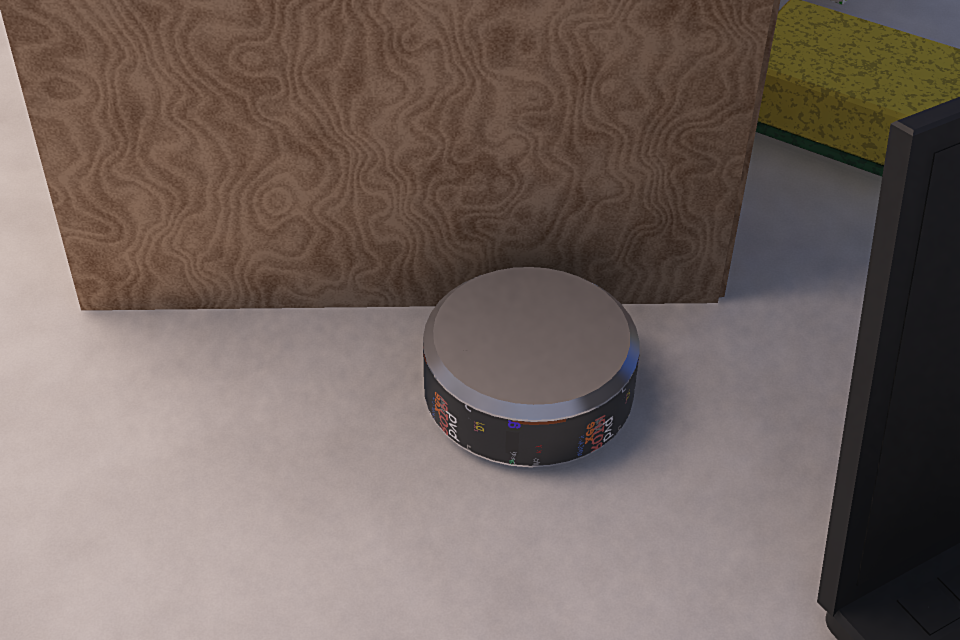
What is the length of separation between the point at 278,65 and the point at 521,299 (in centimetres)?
13.2

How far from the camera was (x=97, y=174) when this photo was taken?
20.69 inches

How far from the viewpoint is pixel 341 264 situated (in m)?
0.562

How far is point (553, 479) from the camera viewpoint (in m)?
0.511

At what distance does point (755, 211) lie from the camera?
630 mm

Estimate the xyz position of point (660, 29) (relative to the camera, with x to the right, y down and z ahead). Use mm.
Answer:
(66, -107, 487)

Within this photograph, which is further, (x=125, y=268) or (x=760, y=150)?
(x=760, y=150)

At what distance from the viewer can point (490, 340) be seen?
515mm

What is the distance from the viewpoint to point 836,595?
0.449m

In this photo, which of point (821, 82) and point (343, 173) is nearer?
point (343, 173)

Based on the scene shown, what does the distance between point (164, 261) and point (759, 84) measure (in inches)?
9.96

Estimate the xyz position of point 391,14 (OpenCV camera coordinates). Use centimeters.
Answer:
(-3.2, -11.0, 48.0)

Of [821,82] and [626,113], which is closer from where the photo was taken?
[626,113]

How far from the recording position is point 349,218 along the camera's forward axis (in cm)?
54.5

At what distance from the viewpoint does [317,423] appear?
0.530 m

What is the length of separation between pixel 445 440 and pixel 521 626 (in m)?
0.090
